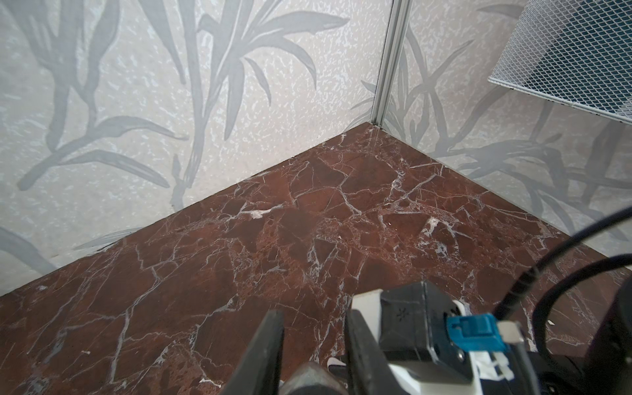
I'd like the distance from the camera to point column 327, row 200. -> 46.4 centimetres from the camera.
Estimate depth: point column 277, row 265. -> Point column 277, row 265 sits about 36.6 centimetres away.
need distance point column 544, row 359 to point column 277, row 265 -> It comes to 30.8 centimetres.
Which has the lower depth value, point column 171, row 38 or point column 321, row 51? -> Pretty sure it's point column 171, row 38.
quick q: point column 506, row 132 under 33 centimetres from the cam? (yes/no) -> no
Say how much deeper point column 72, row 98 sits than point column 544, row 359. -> I'd say 15.9 centimetres.
